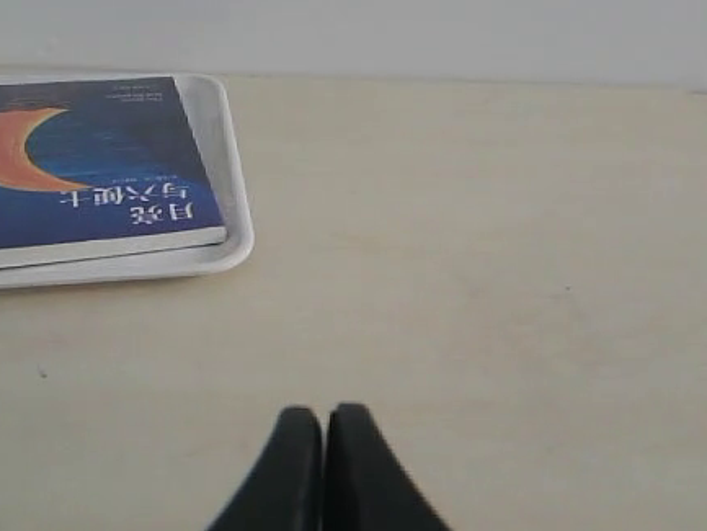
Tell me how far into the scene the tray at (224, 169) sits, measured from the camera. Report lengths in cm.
Roughly 53.3 centimeters from the viewpoint.

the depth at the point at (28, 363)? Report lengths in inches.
Looks like 14.8 inches.

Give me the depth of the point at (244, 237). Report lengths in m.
It's roughly 0.463 meters from the lens.

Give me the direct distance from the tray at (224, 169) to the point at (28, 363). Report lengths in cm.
Around 20.2 centimeters.

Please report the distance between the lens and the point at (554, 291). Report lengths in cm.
Depth: 46.1 centimeters.

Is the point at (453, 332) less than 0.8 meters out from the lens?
yes

